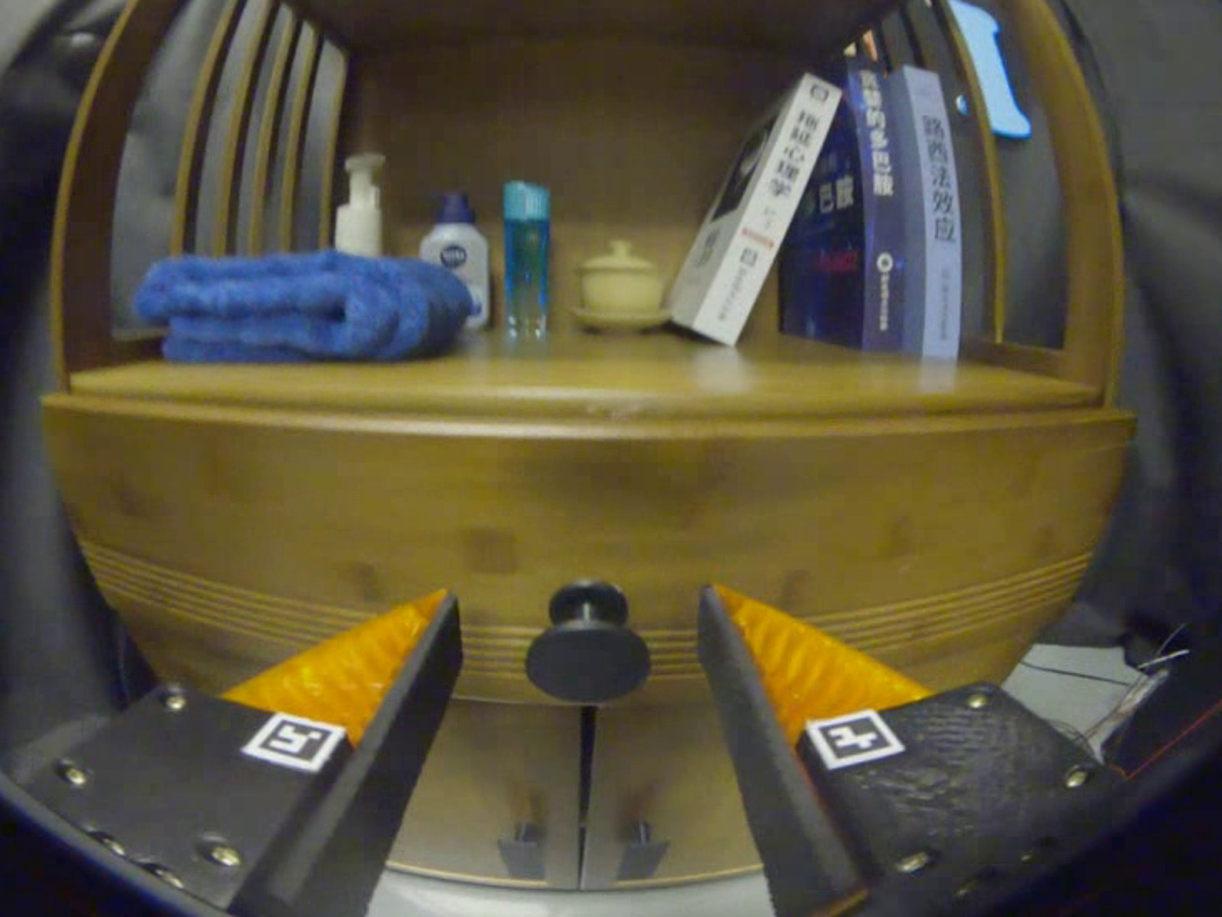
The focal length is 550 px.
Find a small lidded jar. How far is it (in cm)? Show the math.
Position in the image: (620, 284)
Edges: (579, 282), (663, 286)
Span in pixels = √((663 - 579)² + (286 - 282)²) = 84 px
True span ≈ 6.7 cm
Distance from the camera = focal length · true span / span in pixels = 550 · 6.7 / 84 = 43.9 cm
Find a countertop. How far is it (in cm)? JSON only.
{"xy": [580, 386], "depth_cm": 20.0}
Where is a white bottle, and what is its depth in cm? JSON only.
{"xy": [456, 253], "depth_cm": 45.5}
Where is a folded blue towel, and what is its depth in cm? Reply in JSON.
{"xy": [302, 308], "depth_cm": 23.6}
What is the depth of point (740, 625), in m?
0.13
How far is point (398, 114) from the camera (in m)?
0.49
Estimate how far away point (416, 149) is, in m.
0.50
